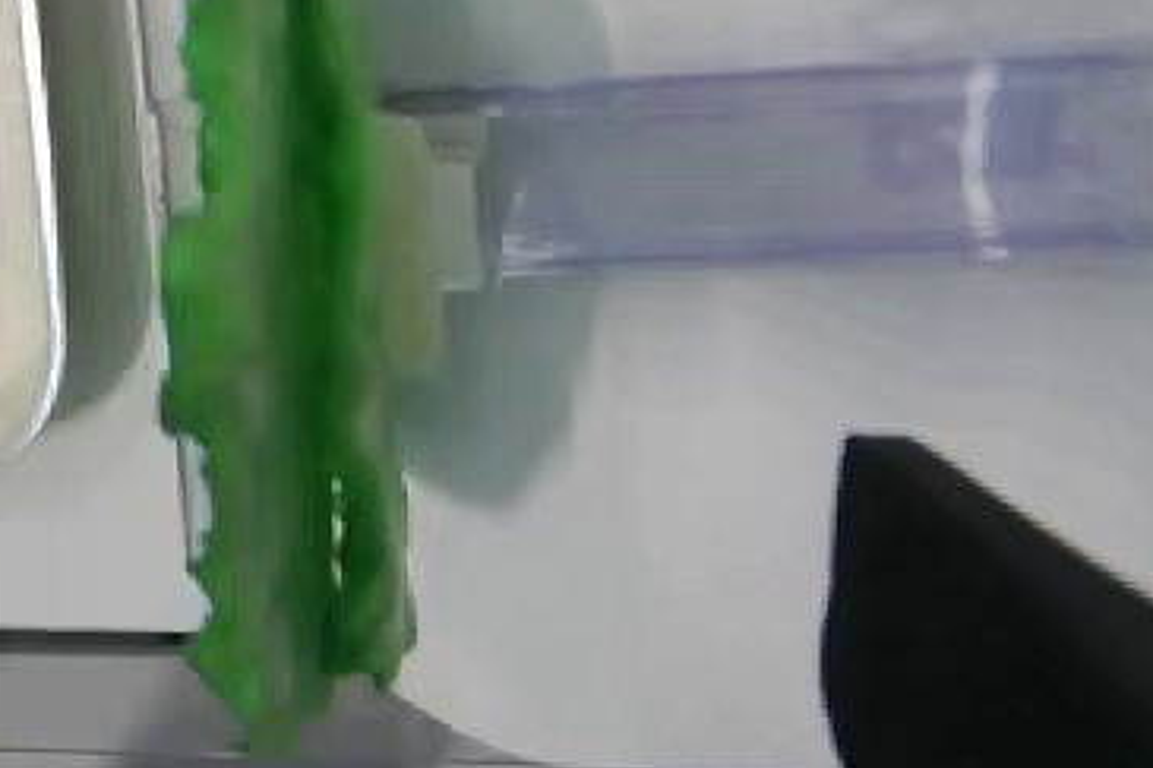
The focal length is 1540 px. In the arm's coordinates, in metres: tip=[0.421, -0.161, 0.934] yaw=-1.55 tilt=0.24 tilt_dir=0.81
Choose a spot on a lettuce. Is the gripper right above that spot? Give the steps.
Lettuce: pixel (289, 330)
Where the gripper would land: (550, 181)
Gap right in the picture ≈ -0.021 m
Gap up in the picture ≈ 0.002 m
Picture right, in the arm's axes = (cos(yaw), sin(yaw)) = (cos(-1.55), sin(-1.55)) = (0.021, -1.000)
Picture up, in the arm's axes = (-sin(yaw), cos(yaw)) = (1.000, 0.021)
Move = gap right × picture right + gap up × picture up = -0.021 × (0.021, -1.000) + 0.002 × (1.000, 0.021) = (0.002, 0.021) m
Target = tip + move = (0.421, -0.161) + (0.002, 0.021) = (0.423, -0.140) m
Length of the move = √(0.002² + 0.021²) = 0.021 m
Lined up (within 0.02 m)? 0.021 ≥ 0.02, so no
